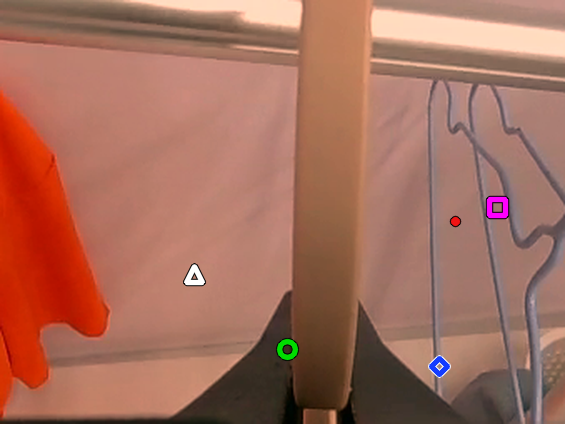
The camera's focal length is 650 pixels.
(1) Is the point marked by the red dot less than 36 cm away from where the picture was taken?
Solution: nope
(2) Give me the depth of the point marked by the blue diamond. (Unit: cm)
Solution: 68 cm
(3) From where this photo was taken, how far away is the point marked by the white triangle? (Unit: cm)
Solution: 58 cm
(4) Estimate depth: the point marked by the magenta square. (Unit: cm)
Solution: 58 cm
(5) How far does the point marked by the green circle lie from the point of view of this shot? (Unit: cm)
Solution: 11 cm
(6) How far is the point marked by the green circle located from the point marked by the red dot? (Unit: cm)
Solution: 51 cm
